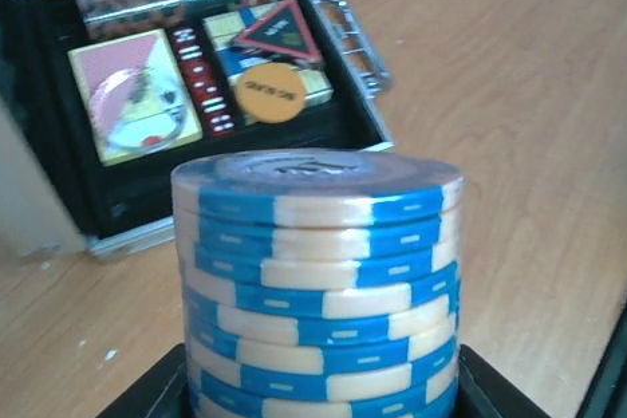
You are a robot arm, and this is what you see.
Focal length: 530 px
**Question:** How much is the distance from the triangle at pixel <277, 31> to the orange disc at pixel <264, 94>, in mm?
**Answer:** 53

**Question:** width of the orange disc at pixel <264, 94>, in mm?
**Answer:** 50

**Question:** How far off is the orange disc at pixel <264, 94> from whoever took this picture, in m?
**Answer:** 0.362

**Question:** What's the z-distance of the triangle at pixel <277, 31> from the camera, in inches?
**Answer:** 15.0

